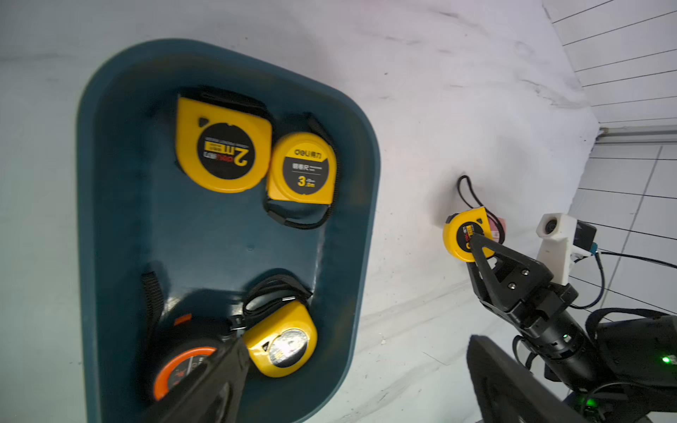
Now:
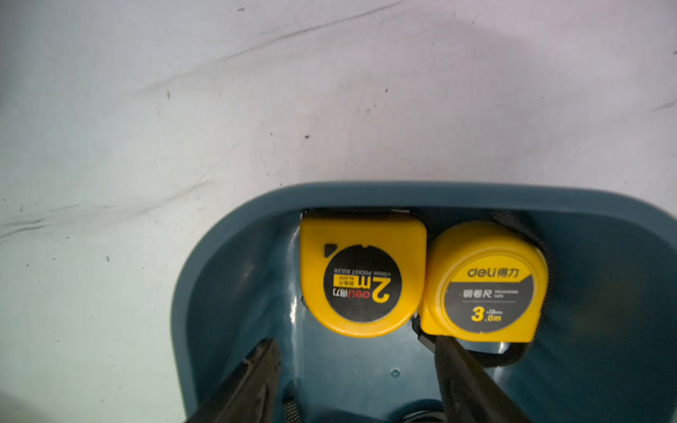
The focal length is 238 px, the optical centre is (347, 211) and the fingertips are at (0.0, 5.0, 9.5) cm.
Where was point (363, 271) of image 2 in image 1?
[228, 142]
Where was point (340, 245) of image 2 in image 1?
[211, 120]
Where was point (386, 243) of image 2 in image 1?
[246, 126]
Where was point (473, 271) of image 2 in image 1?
[297, 151]
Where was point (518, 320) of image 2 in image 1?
[323, 187]
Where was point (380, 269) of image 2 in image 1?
[241, 142]
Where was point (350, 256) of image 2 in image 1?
[218, 130]
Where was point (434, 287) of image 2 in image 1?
[275, 161]
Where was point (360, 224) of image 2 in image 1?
[227, 110]
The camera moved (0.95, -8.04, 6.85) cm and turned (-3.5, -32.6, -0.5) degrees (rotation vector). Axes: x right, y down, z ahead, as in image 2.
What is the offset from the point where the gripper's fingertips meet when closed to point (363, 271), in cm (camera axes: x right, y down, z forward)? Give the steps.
Same point in image 1: (228, 142)
Lens distortion: small
With the camera's turn undone = (228, 142) rotated by (3.5, 32.6, 0.5) degrees = (372, 133)
Parallax in y = 133 - 271 = -138 px
Pixels from centre = 133 - 211 = -78 px
Depth = (focal length * move down - pixels from centre * move ahead) / parallax = (238 * (-8.04) - (-78) * 6.85) / (-138) = (-1913.52 - (-534.3)) / (-138) = -1379.22 / (-138) = 10.0 cm
Right of the camera = (x - centre x) * depth / focal length = (363 - 347) * 10.0 / 238 = 0.7 cm
Down from the camera = (y - centre y) * depth / focal length = (271 - 211) * 10.0 / 238 = 2.5 cm
Offset = (right, down, depth) - fingertips = (0.7, 2.5, 10.0) - (0.0, 5.0, 9.5) = (0.7, -2.5, 0.5) cm
Between the fingers? no
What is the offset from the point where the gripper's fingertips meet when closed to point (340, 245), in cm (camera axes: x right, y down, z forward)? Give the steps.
Same point in image 1: (211, 120)
Lens distortion: small, but non-square pixels can throw off triangulation
Depth ≈ 10.3 cm
Right of the camera = (x - centre x) * depth / focal length = (340 - 347) * 10.3 / 238 = -0.3 cm
Down from the camera = (y - centre y) * depth / focal length = (245 - 211) * 10.3 / 238 = 1.5 cm
Offset = (right, down, depth) - fingertips = (-0.3, 1.5, 10.3) - (0.0, 5.0, 9.5) = (-0.3, -3.5, 0.8) cm
Between the fingers? no
